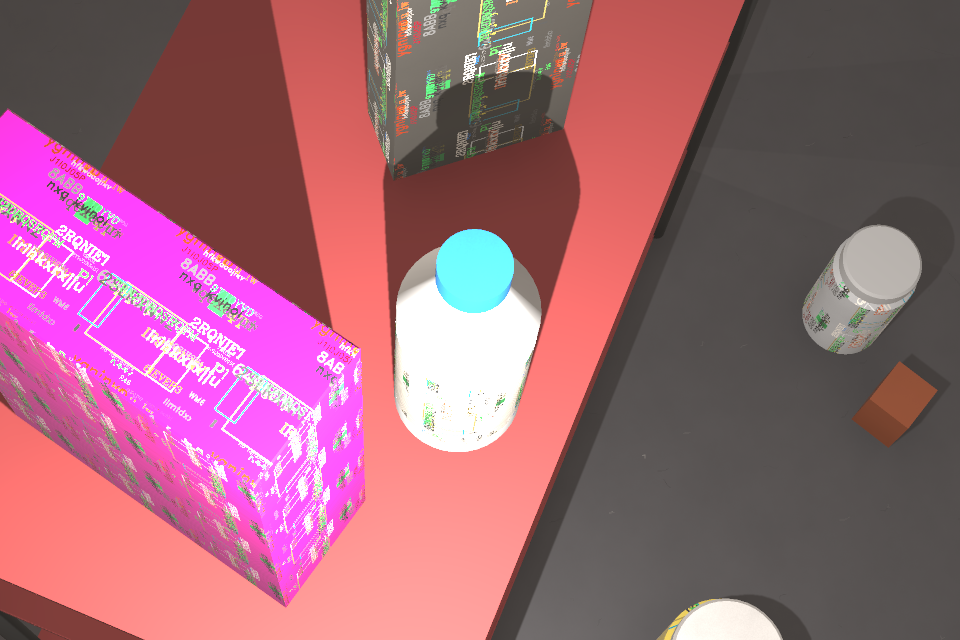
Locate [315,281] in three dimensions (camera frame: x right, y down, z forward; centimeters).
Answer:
(-7.9, -1.8, 83.4)

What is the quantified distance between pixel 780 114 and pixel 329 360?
88.6cm

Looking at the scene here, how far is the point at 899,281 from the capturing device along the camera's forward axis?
48.41 inches

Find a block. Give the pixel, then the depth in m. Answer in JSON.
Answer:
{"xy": [894, 404], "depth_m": 1.273}

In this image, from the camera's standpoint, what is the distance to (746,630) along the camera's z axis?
1128 mm

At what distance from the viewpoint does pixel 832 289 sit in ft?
4.132

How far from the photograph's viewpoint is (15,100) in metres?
1.374

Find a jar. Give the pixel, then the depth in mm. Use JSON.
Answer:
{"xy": [862, 289], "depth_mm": 1227}

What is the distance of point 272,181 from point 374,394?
0.120 metres

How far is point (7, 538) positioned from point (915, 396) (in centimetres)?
72.7

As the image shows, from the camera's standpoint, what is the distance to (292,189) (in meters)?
0.849

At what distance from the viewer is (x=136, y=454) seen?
67.2 centimetres

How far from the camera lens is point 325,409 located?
23.69 inches

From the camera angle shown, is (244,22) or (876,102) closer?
(244,22)

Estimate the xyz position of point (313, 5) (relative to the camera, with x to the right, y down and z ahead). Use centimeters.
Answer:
(-8.5, -16.0, 88.4)

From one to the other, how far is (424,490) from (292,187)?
0.541 ft

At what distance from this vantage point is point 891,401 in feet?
4.179

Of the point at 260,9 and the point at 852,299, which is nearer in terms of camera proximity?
the point at 260,9

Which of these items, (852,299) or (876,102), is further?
(876,102)
